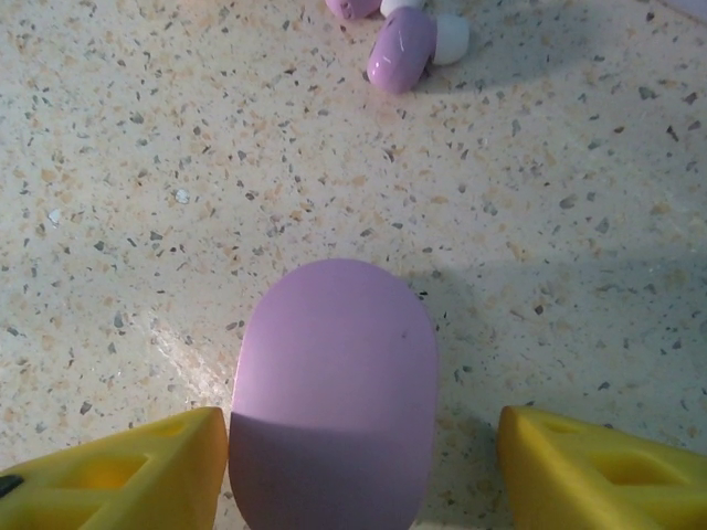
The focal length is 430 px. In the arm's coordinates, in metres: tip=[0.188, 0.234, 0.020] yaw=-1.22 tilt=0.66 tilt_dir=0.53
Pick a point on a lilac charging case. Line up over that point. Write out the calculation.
Lilac charging case: pixel (331, 377)
Going straight down, the gripper lands at: (361, 430)
Offset right in the image ≈ -0.003 m
Offset up in the image ≈ 0.011 m
Image right, in the arm's axes = (cos(yaw), sin(yaw)) = (cos(-1.22), sin(-1.22)) = (0.344, -0.939)
Image up, in the arm's axes = (-sin(yaw), cos(yaw)) = (0.939, 0.344)
Move = offset right × image right + offset up × image up = -0.003 × (0.344, -0.939) + 0.011 × (0.939, 0.344) = (0.009, 0.007) m
Goal = tip + move = (0.188, 0.234) + (0.009, 0.007) = (0.197, 0.241) m
Length of the move = √(0.009² + 0.007²) = 0.011 m
Already lined up (within 0.02 m)? 0.011 < 0.02, so yes
